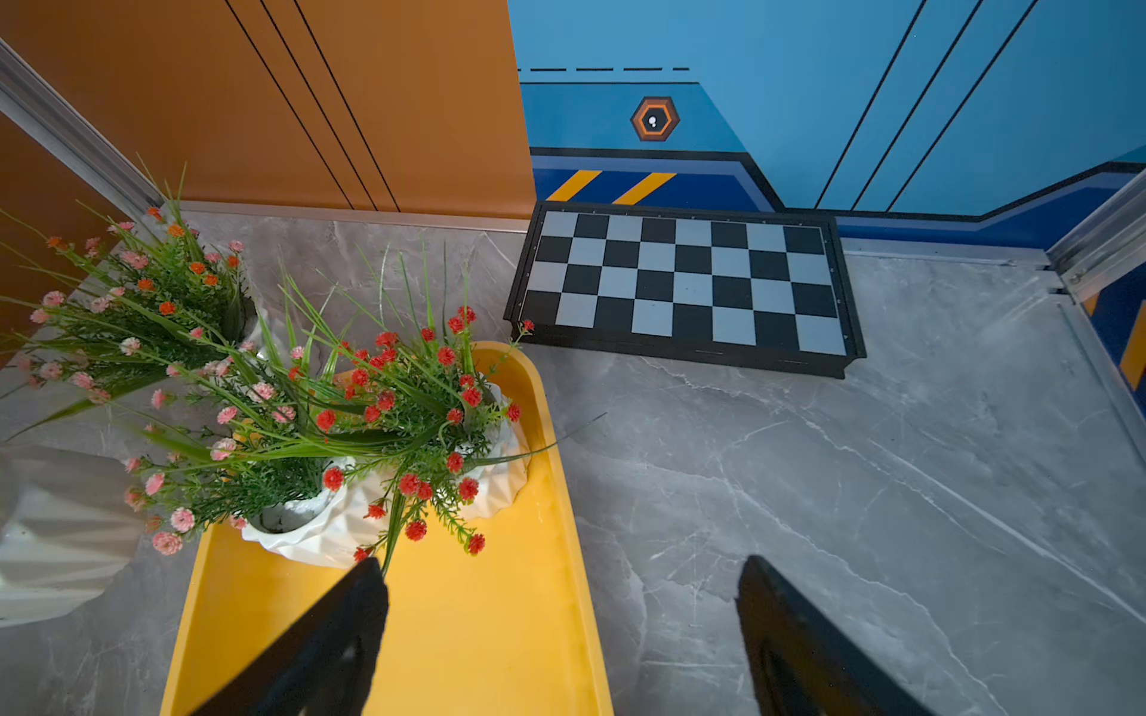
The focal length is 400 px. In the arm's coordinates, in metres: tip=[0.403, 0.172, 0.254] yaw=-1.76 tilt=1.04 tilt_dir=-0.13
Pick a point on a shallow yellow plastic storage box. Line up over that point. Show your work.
Shallow yellow plastic storage box: pixel (491, 645)
Spot straight below the gripper: (589, 609)
Error right in the picture: about -0.073 m
Error up in the picture: about -0.019 m
Picture right, in the arm's axes = (cos(yaw), sin(yaw)) = (cos(-1.76), sin(-1.76)) = (-0.188, -0.982)
Picture up, in the arm's axes = (-sin(yaw), cos(yaw)) = (0.982, -0.188)
Move = error right * picture right + error up * picture up = -0.073 * (-0.188, -0.982) + (-0.019) * (0.982, -0.188) = (-0.005, 0.075) m
Goal = tip + move = (0.403, 0.172) + (-0.005, 0.075) = (0.398, 0.247) m
Distance to move = sqrt((-0.005)^2 + 0.075^2) = 0.075 m
Lined up already (within 0.02 m)? 0.075 >= 0.02, so no
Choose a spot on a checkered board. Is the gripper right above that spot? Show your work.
Checkered board: pixel (710, 287)
Spot straight below the gripper: (589, 609)
Error right in the picture: about 0.122 m
Error up in the picture: about 0.247 m
Picture right, in the arm's axes = (cos(yaw), sin(yaw)) = (cos(-1.76), sin(-1.76)) = (-0.188, -0.982)
Picture up, in the arm's axes = (-sin(yaw), cos(yaw)) = (0.982, -0.188)
Move = error right * picture right + error up * picture up = 0.122 * (-0.188, -0.982) + 0.247 * (0.982, -0.188) = (0.220, -0.166) m
Goal = tip + move = (0.403, 0.172) + (0.220, -0.166) = (0.623, 0.006) m
Distance to move = sqrt(0.220^2 + (-0.166)^2) = 0.276 m
Lined up (within 0.02 m)? 0.276 >= 0.02, so no
